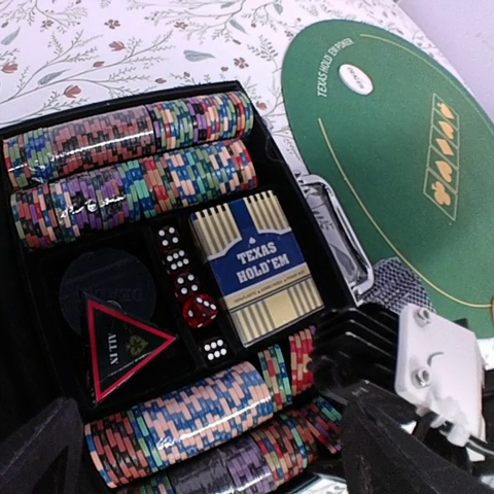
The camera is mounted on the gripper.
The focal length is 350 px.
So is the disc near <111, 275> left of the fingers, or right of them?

Left.

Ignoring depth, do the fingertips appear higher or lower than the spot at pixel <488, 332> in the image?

Lower.

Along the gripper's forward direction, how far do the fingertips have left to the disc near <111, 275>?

12.1 cm.

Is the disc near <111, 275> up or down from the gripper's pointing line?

Down.

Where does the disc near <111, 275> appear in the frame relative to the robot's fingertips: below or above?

Above.

